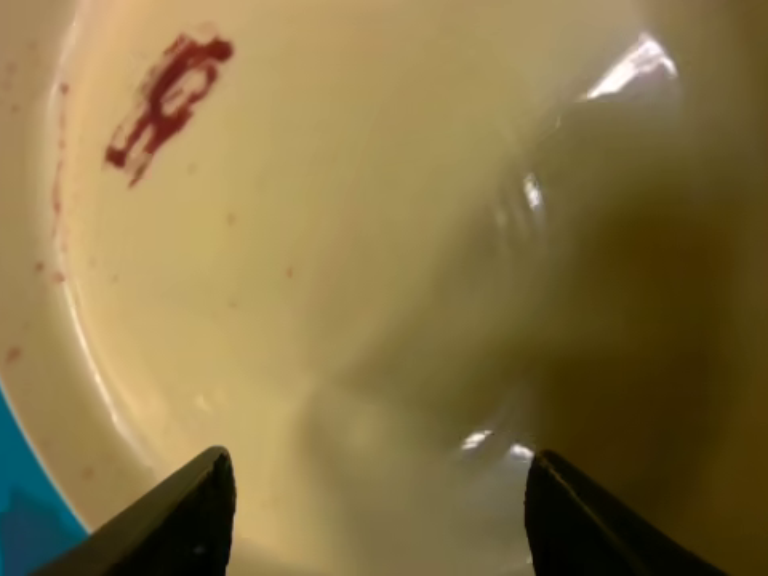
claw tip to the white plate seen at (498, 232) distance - 5 cm
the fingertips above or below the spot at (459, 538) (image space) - above
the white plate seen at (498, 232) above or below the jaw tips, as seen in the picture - above
